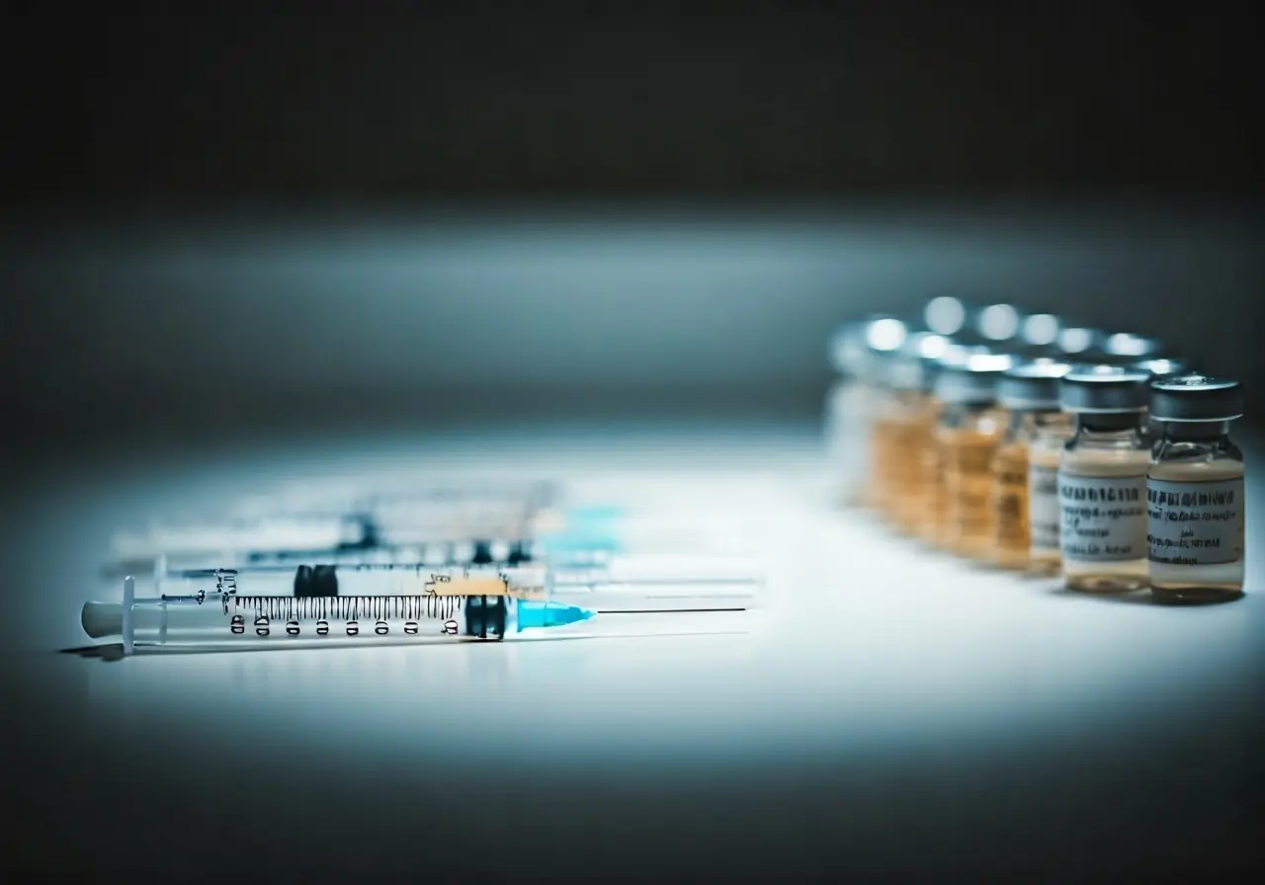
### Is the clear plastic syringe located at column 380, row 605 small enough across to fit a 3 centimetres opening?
yes

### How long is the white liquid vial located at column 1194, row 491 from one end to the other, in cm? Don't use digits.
four centimetres

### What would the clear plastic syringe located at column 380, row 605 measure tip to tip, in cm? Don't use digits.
twelve centimetres

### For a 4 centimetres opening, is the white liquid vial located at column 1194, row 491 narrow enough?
yes

